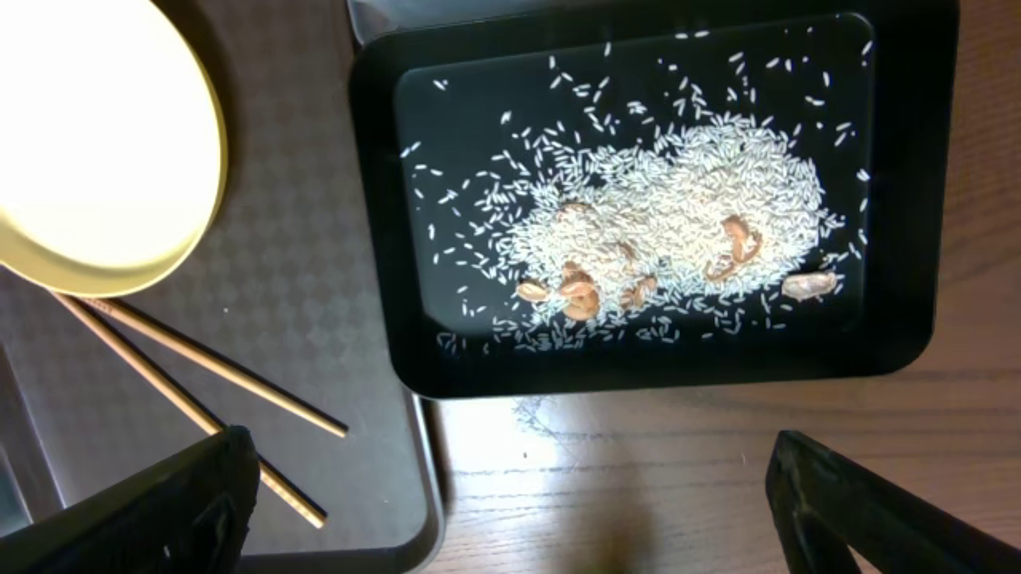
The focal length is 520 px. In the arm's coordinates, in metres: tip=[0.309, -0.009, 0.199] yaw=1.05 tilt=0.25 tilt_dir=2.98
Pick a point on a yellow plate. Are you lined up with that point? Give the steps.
Yellow plate: pixel (112, 120)
Spot straight below the gripper: (539, 274)
Error right in the image ≈ -0.253 m
Error up in the image ≈ 0.087 m
Image right, in the arm's axes = (cos(yaw), sin(yaw)) = (cos(1.05), sin(1.05)) = (0.498, 0.867)
Image up, in the arm's axes = (-sin(yaw), cos(yaw)) = (-0.867, 0.498)
Move = error right × image right + error up × image up = -0.253 × (0.498, 0.867) + 0.087 × (-0.867, 0.498) = (-0.201, -0.176) m
Target = tip + move = (0.309, -0.009) + (-0.201, -0.176) = (0.108, -0.185) m
Length of the move = √((-0.201)² + (-0.176)²) = 0.267 m
Lined up (within 0.02 m)? 0.267 ≥ 0.02, so no
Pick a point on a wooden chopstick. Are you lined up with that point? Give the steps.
Wooden chopstick: pixel (275, 480)
Spot straight below the gripper: (539, 274)
Error right in the image ≈ -0.176 m
Error up in the image ≈ -0.147 m
Image right, in the arm's axes = (cos(yaw), sin(yaw)) = (cos(1.05), sin(1.05)) = (0.498, 0.867)
Image up, in the arm's axes = (-sin(yaw), cos(yaw)) = (-0.867, 0.498)
Move = error right × image right + error up × image up = -0.176 × (0.498, 0.867) + (-0.147) × (-0.867, 0.498) = (0.040, -0.226) m
Target = tip + move = (0.309, -0.009) + (0.040, -0.226) = (0.349, -0.235) m
Length of the move = √(0.040² + (-0.226)²) = 0.230 m
Lined up (within 0.02 m)? 0.230 ≥ 0.02, so no
